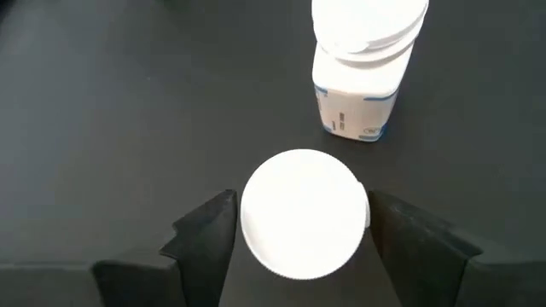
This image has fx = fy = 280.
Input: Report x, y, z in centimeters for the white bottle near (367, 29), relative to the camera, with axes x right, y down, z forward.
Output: [3.0, -4.2, 9.0]
